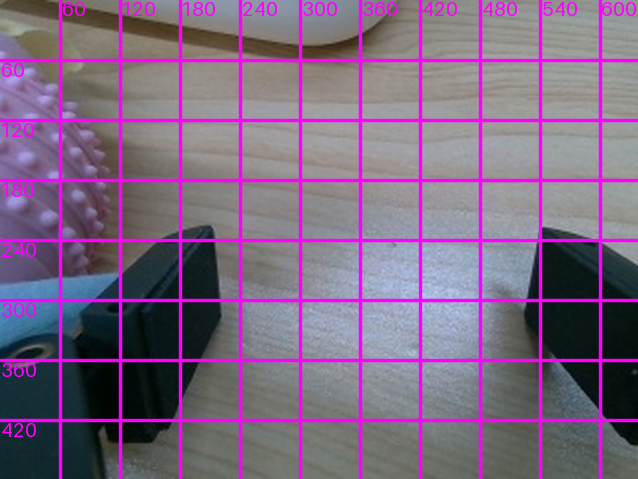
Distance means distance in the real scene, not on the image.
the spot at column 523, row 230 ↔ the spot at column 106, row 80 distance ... 13.4 cm.
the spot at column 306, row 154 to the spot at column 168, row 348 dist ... 7.5 cm.
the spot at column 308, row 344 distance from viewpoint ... 9.9 cm.
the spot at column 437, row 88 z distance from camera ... 13.5 cm.
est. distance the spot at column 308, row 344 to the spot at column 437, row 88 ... 9.0 cm.
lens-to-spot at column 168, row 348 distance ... 6.5 cm.
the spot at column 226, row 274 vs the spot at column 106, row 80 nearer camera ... The spot at column 226, row 274.
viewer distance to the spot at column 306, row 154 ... 12.5 cm.
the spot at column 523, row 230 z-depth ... 11.0 cm.
